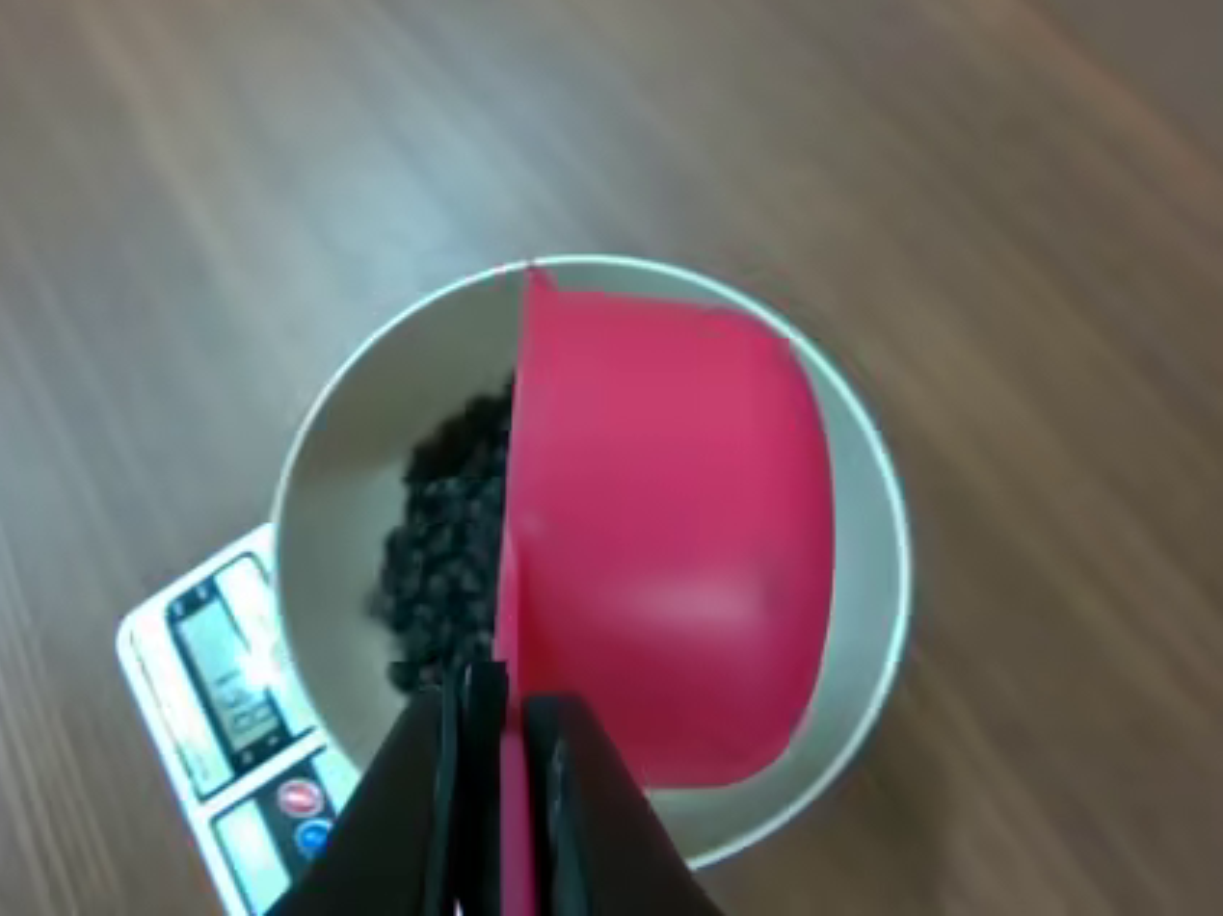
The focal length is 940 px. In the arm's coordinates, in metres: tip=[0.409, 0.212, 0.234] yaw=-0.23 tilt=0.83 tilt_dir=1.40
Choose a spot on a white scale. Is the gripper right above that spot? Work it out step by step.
White scale: at (264, 781)
Going straight down, the gripper lands at: (499, 738)
Gap right in the image ~ -0.093 m
Gap up in the image ~ -0.004 m
Image right, in the arm's axes = (cos(yaw), sin(yaw)) = (cos(-0.23), sin(-0.23)) = (0.974, -0.228)
Image up, in the arm's axes = (-sin(yaw), cos(yaw)) = (0.228, 0.974)
Move = gap right * image right + gap up * image up = -0.093 * (0.974, -0.228) + (-0.004) * (0.228, 0.974) = (-0.091, 0.017) m
New position = tip + move = (0.409, 0.212) + (-0.091, 0.017) = (0.318, 0.229) m
Length of the move = sqrt((-0.091)**2 + 0.017**2) = 0.093 m
Lined up (within 0.02 m)? 0.093 >= 0.02, so no
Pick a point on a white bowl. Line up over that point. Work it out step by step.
White bowl: at (438, 356)
Going straight down, the gripper lands at: (499, 738)
Gap right in the image ~ -0.031 m
Gap up in the image ~ 0.120 m
Image right, in the arm's axes = (cos(yaw), sin(yaw)) = (cos(-0.23), sin(-0.23)) = (0.974, -0.228)
Image up, in the arm's axes = (-sin(yaw), cos(yaw)) = (0.228, 0.974)
Move = gap right * image right + gap up * image up = -0.031 * (0.974, -0.228) + 0.120 * (0.228, 0.974) = (-0.003, 0.124) m
New position = tip + move = (0.409, 0.212) + (-0.003, 0.124) = (0.406, 0.336) m
Length of the move = sqrt((-0.003)**2 + 0.124**2) = 0.124 m
Lined up already (within 0.02 m)? 0.124 >= 0.02, so no
